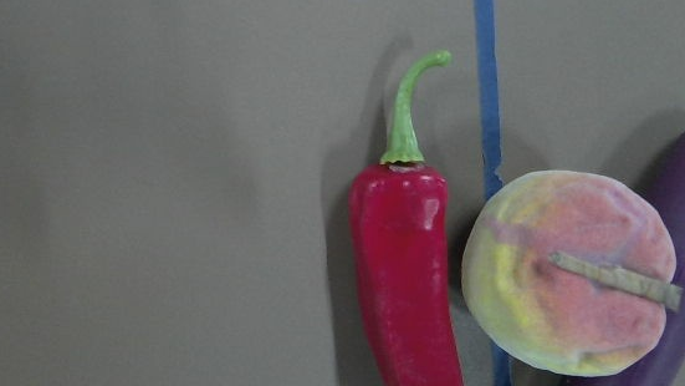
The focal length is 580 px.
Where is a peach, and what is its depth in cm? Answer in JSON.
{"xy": [561, 323], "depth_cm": 20.8}
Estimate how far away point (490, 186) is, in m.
0.27
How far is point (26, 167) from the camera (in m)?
0.23
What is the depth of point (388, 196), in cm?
23.1
